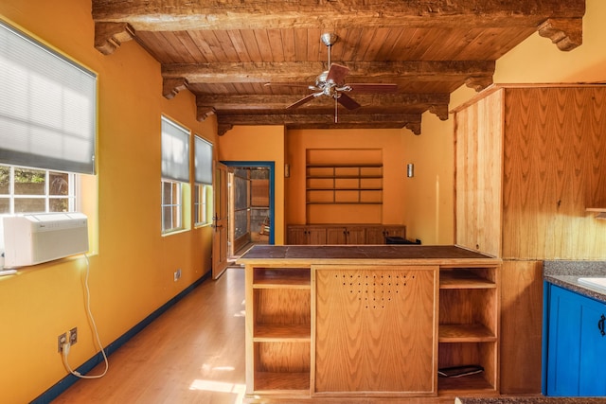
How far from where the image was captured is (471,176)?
269 centimetres

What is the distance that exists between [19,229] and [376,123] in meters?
5.65

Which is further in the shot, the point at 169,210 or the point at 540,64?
the point at 169,210

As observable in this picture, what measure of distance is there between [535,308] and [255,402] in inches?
82.9

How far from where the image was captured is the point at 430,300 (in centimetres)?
232

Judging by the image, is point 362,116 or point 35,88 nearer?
point 35,88

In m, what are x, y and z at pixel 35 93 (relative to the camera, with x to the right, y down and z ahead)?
(-1.74, -0.71, 2.14)

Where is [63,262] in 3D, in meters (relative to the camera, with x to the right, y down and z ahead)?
(-1.71, 0.43, 2.37)

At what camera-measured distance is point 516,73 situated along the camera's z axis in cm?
346

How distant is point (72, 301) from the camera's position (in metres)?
2.46

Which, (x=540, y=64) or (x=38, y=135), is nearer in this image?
(x=38, y=135)

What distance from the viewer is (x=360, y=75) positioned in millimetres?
3836

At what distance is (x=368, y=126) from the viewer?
696cm

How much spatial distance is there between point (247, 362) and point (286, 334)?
34 cm

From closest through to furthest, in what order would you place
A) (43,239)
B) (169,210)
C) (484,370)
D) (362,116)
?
(43,239), (484,370), (169,210), (362,116)

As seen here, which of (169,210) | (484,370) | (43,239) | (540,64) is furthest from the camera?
(169,210)

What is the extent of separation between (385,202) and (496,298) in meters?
4.95

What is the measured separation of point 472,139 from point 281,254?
1782mm

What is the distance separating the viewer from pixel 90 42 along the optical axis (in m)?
2.65

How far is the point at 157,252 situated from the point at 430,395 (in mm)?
3125

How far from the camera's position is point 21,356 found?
2.03 m

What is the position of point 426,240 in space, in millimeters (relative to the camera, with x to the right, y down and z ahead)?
(2181, 685, 5824)

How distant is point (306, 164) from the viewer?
7.23m
